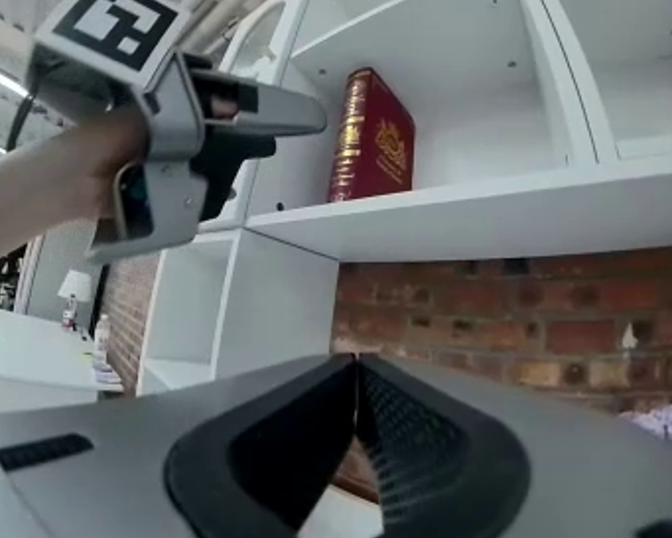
Along the viewing direction, how far away is point (243, 259)? Tell me briefly.
The distance from the camera to point (243, 259) is 402 millimeters.
For the log: distance between point (243, 259) and point (158, 399)? Tell me briefly.
The estimated distance from point (158, 399) to point (243, 259) is 338 millimeters.
Range to point (158, 399)? Tell me briefly.
Point (158, 399) sits 77 millimeters from the camera.
